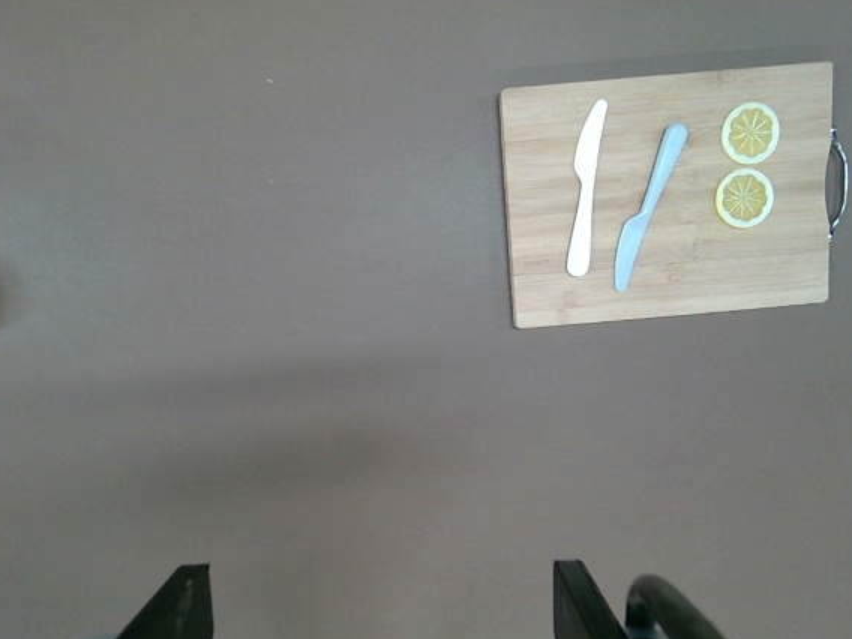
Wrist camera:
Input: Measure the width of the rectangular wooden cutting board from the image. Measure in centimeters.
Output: 32.9cm
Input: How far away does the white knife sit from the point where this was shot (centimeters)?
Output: 58.5cm
